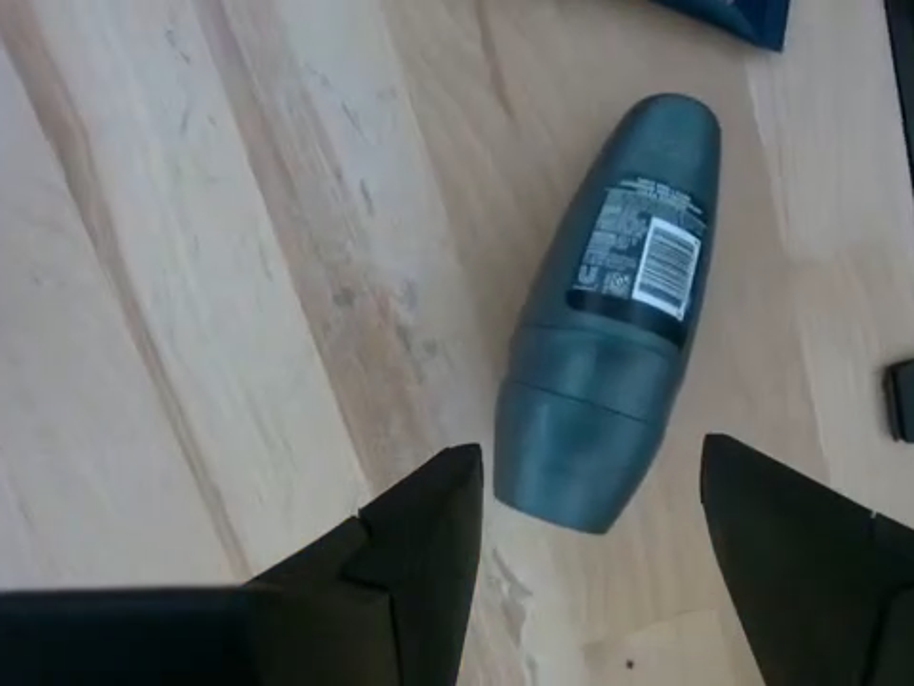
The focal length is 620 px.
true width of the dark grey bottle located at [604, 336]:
4.1 centimetres
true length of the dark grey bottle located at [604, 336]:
11.2 centimetres
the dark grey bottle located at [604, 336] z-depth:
14.3 centimetres
